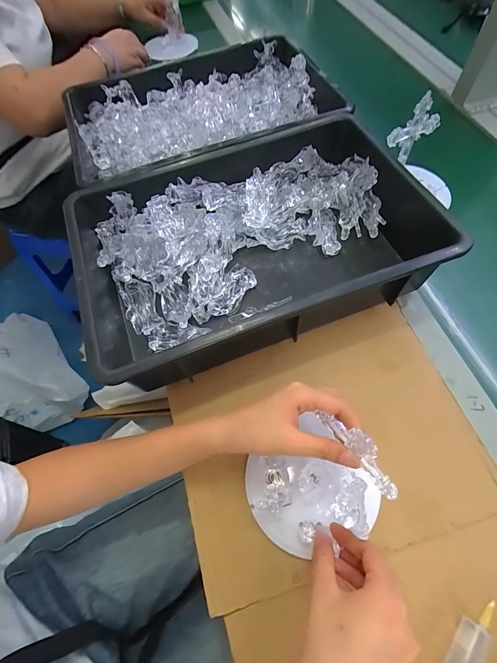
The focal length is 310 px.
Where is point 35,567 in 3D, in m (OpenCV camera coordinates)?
(-0.256, 0.284, 0.378)

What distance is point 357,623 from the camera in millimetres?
198

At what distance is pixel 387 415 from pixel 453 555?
5.21 inches

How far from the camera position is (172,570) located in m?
0.383

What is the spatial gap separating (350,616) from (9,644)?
34.5 cm

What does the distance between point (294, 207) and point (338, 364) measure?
225 mm

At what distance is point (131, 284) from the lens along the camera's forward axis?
40.3 centimetres

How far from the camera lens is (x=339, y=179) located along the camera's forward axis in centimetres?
44.6

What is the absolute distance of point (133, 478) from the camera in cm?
28.9

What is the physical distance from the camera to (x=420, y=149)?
66.0cm

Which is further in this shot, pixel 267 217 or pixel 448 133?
pixel 448 133

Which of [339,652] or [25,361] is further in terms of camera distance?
[25,361]

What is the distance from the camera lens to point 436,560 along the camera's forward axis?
286 millimetres

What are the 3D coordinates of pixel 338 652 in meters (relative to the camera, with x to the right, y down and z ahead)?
(0.054, 0.193, 0.189)

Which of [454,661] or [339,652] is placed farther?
[454,661]

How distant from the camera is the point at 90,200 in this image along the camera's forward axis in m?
0.406

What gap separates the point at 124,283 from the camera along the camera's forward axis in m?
0.411

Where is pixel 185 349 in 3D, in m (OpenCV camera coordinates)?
(-0.059, 0.017, 0.296)

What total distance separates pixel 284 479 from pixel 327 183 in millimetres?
400

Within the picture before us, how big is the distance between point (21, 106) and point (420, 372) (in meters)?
0.785

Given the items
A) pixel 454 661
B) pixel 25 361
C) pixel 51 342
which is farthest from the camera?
pixel 51 342

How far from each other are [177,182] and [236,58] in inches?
12.47

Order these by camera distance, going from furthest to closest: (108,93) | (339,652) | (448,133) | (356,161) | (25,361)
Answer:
(25,361) → (448,133) → (108,93) → (356,161) → (339,652)
